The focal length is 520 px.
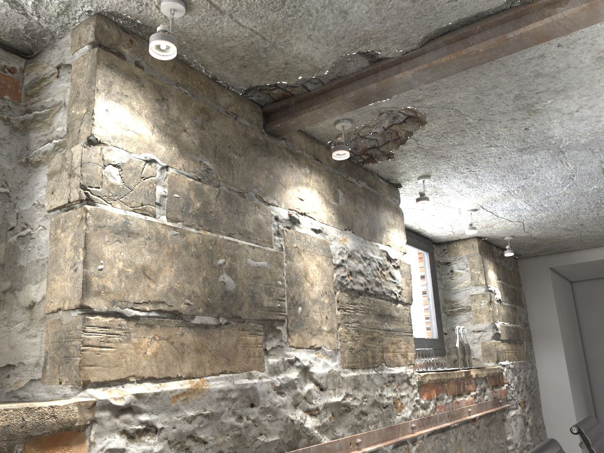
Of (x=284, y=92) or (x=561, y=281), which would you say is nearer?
(x=284, y=92)

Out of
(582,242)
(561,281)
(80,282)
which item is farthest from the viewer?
(561,281)

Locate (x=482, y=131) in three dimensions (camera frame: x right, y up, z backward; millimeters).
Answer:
(840, 444, -2438)

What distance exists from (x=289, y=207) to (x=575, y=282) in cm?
552

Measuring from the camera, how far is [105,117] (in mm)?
1457

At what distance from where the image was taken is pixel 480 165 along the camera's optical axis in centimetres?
286

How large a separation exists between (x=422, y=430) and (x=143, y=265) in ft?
6.14

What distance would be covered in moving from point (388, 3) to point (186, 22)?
2.01 feet

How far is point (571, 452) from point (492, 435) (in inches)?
70.4

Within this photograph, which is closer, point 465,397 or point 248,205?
point 248,205

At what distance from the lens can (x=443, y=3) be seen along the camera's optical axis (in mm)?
1563

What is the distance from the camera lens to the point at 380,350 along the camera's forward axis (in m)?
2.55

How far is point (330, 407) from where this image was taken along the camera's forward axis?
6.85 ft

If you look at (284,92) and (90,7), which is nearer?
(90,7)

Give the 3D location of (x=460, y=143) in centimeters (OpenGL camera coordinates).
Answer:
(78, 41, -257)

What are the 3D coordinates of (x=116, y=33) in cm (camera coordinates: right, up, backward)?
(-55, 57, -155)

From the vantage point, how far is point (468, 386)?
11.3 feet

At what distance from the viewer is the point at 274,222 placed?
2.04 meters

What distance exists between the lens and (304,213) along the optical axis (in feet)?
7.30

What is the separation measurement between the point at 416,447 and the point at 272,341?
1.25 metres

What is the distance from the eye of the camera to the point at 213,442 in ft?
5.07

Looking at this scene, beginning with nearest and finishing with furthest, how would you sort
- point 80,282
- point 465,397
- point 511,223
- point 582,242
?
point 80,282, point 465,397, point 511,223, point 582,242

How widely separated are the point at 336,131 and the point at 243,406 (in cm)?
127
